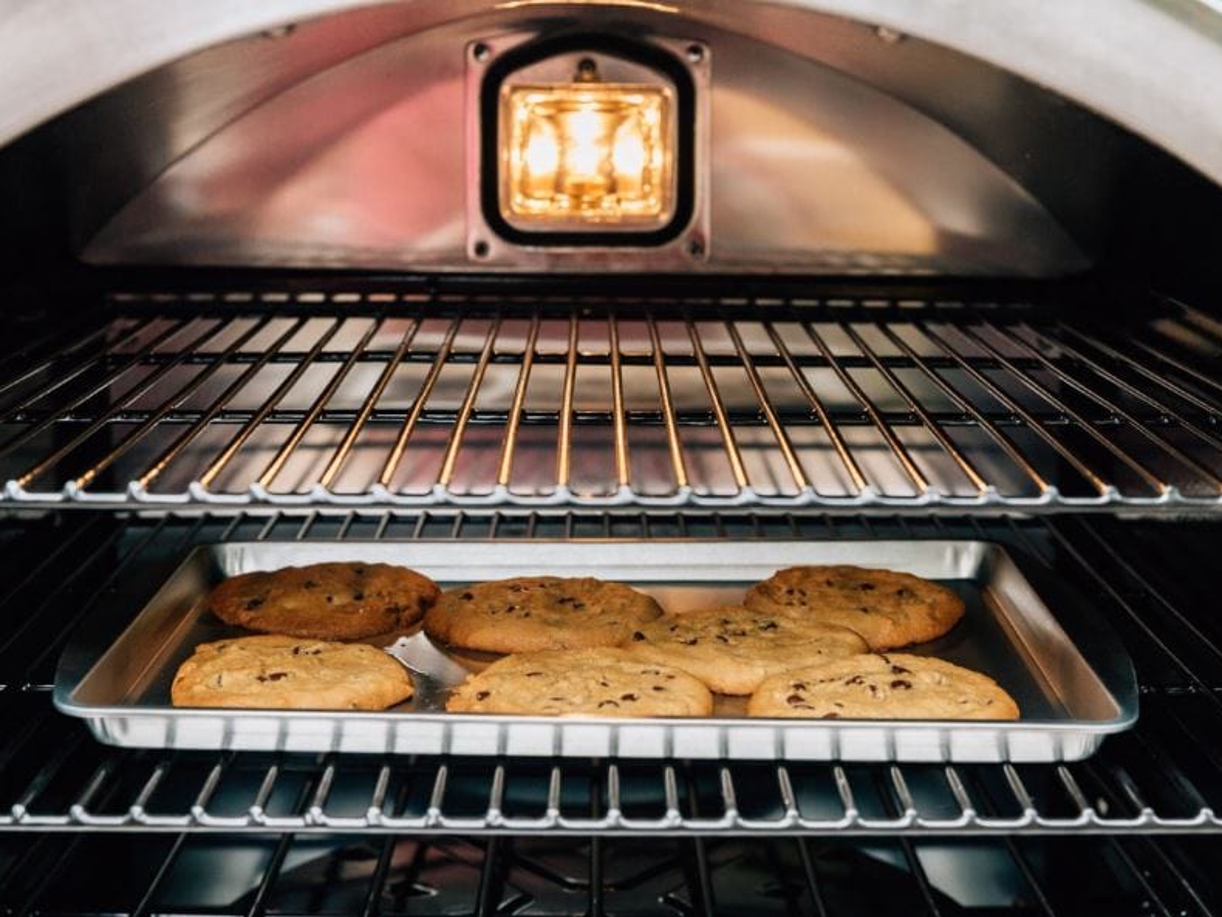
Operator: What's the distance to the glass light cover located at (587, 156) from the camera position? Roughly is fine.
Robot: 37in or so.
Operator: Is the golden brown cookie located at (885, 690) or point (501, 562) the nearer one?
Robot: It's the golden brown cookie located at (885, 690).
Operator: So how far away from us is the light housing located at (588, 150) in this picture? Roughly is fine.
Robot: Close to 37in.
Operator: How much farther from the viewer is point (594, 30) than point (1122, 34)? Roughly is fine.
Robot: The gap is 9in.
